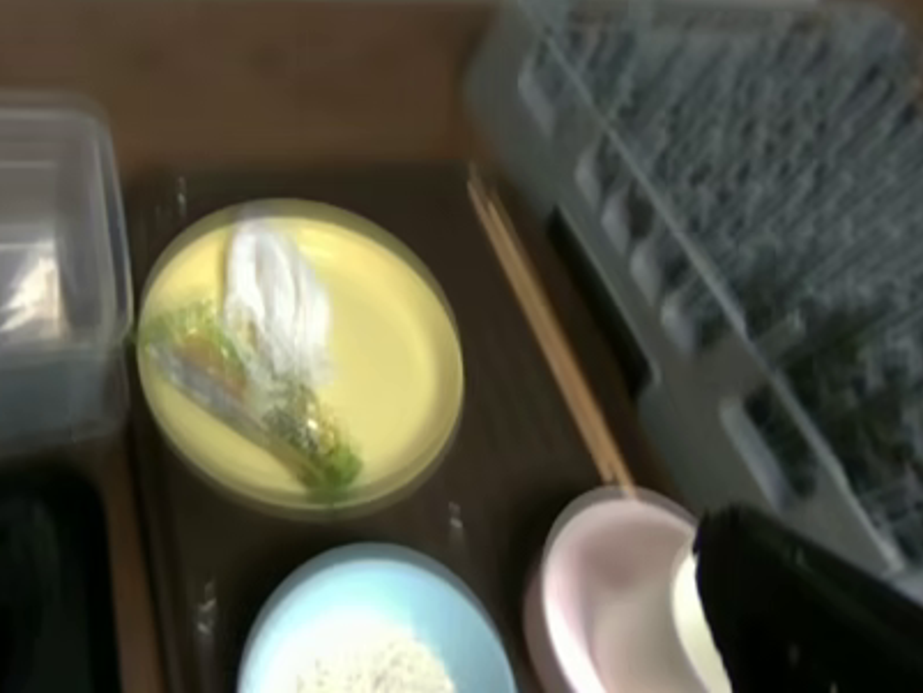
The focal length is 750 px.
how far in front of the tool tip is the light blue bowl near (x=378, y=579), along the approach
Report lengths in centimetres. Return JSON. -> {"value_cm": 17.3}
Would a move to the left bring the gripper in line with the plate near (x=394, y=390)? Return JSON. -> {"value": false}
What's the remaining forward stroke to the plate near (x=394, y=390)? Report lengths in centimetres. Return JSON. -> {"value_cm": 29.4}
